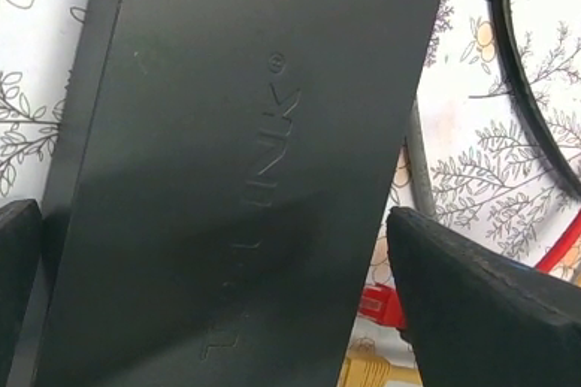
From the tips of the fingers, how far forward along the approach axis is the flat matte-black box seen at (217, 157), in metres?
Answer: 0.009 metres.
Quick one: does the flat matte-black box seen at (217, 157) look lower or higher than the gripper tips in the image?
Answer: Higher.
